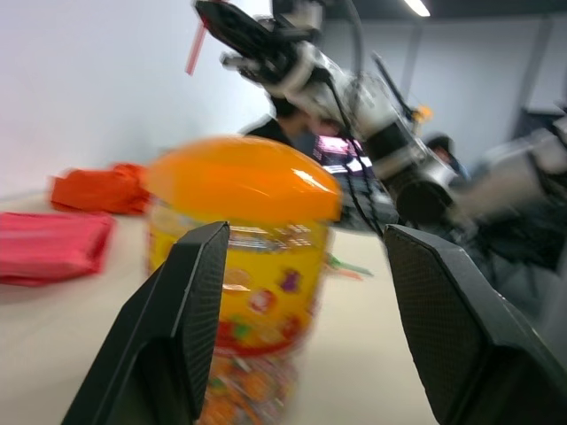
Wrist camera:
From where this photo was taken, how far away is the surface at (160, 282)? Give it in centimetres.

6.7 centimetres

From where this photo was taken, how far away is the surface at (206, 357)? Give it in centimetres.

7.4 centimetres

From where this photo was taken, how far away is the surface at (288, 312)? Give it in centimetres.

21.8 centimetres

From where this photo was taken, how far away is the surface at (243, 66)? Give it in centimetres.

37.3 centimetres

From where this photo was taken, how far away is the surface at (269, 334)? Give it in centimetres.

21.8 centimetres

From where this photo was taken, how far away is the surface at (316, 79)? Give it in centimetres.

37.2 centimetres

